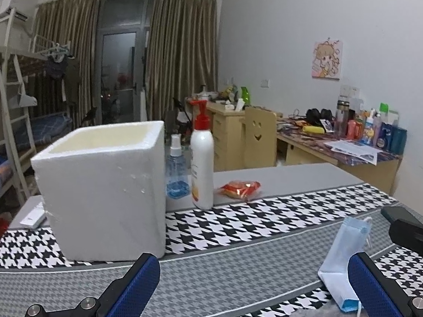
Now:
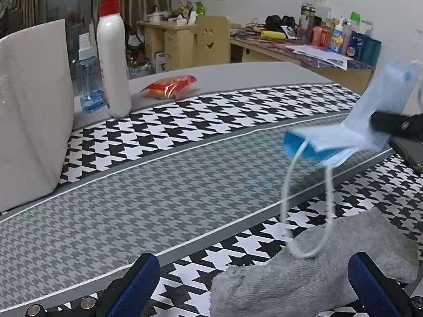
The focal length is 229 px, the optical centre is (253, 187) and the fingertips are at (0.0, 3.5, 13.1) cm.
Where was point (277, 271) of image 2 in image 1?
[322, 311]
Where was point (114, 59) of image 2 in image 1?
[207, 167]
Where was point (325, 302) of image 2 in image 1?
out of view
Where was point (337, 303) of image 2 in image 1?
out of view
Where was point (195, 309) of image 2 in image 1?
out of view
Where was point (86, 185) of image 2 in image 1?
[191, 258]
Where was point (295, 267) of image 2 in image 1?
[331, 310]
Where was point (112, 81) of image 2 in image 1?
[203, 183]
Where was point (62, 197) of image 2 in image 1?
[170, 262]
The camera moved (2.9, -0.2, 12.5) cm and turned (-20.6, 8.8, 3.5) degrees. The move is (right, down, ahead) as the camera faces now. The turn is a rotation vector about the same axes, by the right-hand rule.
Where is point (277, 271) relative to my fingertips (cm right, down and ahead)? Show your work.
Match in image 1: (322, 311)
Lens distortion: too large to triangulate
Depth by eye ≈ 11.6 cm
Right of the camera ≈ 1.3 cm
Down from the camera ≈ 4.5 cm
Offset = (right, down, depth) - fingertips = (1.3, 4.5, 11.6) - (0.0, 3.5, 13.1) = (1.3, 1.0, -1.5) cm
Between the fingers? yes
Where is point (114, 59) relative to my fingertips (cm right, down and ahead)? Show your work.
Match in image 1: (207, 167)
Lens distortion: too large to triangulate
Depth by eye ≈ 21.0 cm
Right of the camera ≈ -17.2 cm
Down from the camera ≈ -15.8 cm
Offset = (right, down, depth) - fingertips = (-17.2, -15.8, 21.0) - (0.0, 3.5, 13.1) = (-17.2, -19.3, 7.9) cm
Between the fingers? no
